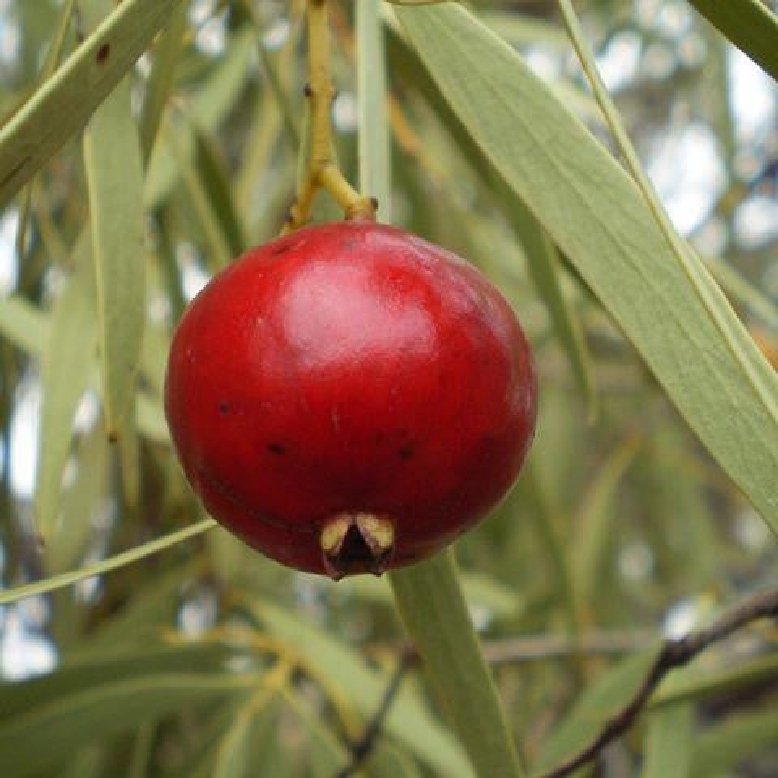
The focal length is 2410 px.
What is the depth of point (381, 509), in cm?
15.8
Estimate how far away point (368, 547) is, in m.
0.158
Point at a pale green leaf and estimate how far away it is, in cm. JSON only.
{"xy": [64, 383], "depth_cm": 21.2}
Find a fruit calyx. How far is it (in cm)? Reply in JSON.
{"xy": [357, 543], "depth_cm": 15.9}
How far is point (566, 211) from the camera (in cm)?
17.5
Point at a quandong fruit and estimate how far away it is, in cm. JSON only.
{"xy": [350, 397], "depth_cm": 15.5}
